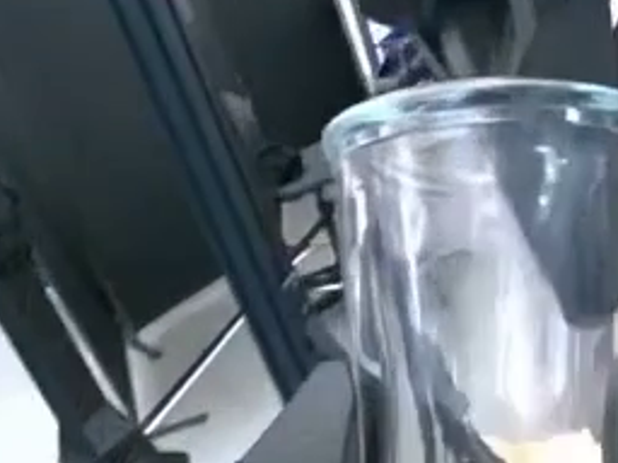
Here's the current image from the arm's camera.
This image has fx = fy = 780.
- Could you estimate how far the spot at pixel (225, 160) is from the camera? Use mm. Reply in plain English.
- It's 505 millimetres away.
- Looking at this photo, what's the depth of the spot at pixel (310, 435)? Use mm. Reply in plain English.
- 85 millimetres, roughly.
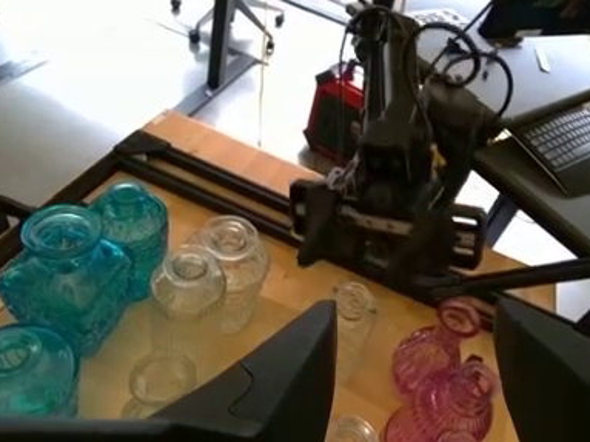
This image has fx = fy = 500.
- Could you estimate how far the spot at pixel (261, 182) is from the camera? Use mm. Reply in plain English.
- It's 828 millimetres away.
- Looking at this photo, what's the depth of the spot at pixel (413, 339)? Use mm. Reply in plain English.
- 425 millimetres, roughly.
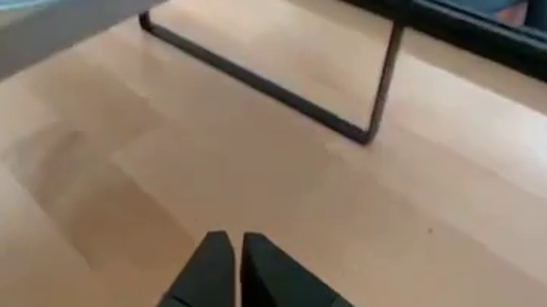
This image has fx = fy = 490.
- Could you estimate how far the spot at pixel (11, 301) is from the camera? Use mm. Reply in plain English.
- It's 201 millimetres away.
- Looking at this photo, what's the depth of the spot at pixel (411, 275)? Use mm. Reply in plain English.
- 229 millimetres, roughly.
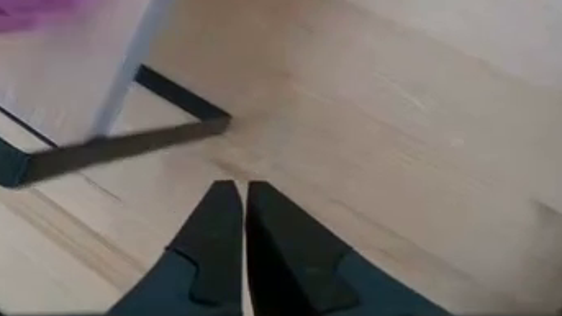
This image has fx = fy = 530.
- Could you estimate how far the spot at pixel (54, 103) is from the camera? Use mm. Reply in plain English.
- It's 164 millimetres away.
- Looking at this photo, what's the depth of the spot at pixel (502, 143)? Use mm. Reply in plain English.
- 275 millimetres, roughly.
